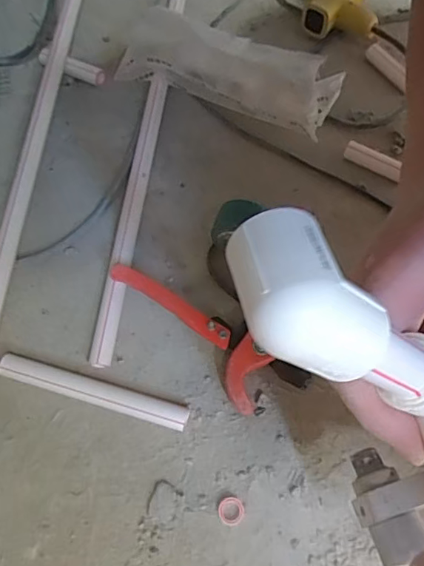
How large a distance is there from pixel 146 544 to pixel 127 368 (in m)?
0.147

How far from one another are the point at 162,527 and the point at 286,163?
0.388 metres

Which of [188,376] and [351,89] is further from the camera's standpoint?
[351,89]

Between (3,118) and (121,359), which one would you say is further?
(3,118)

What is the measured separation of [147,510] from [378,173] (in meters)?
0.412

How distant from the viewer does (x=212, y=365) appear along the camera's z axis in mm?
472

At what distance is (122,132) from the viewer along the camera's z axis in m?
0.606

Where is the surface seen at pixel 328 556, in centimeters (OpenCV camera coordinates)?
(9.3, 21.9, 40.2)

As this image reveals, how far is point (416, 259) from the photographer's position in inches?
7.58

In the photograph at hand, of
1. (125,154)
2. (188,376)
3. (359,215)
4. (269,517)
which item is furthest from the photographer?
(125,154)

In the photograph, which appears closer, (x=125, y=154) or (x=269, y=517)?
(x=269, y=517)

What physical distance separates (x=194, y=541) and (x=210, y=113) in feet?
1.471

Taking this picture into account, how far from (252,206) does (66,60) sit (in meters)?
0.334

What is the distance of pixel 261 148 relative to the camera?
584 millimetres

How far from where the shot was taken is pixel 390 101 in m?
0.605

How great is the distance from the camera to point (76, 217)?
1.789ft

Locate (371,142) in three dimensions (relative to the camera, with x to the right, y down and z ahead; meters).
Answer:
(0.180, -0.159, 0.574)

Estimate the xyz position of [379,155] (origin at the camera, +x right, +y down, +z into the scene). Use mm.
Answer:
(183, -140, 557)

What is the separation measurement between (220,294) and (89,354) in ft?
0.444

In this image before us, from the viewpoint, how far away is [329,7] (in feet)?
2.079

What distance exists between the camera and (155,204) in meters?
0.555

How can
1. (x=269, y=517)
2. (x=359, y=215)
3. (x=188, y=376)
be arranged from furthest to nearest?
1. (x=359, y=215)
2. (x=188, y=376)
3. (x=269, y=517)

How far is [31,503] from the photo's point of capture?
16.57 inches
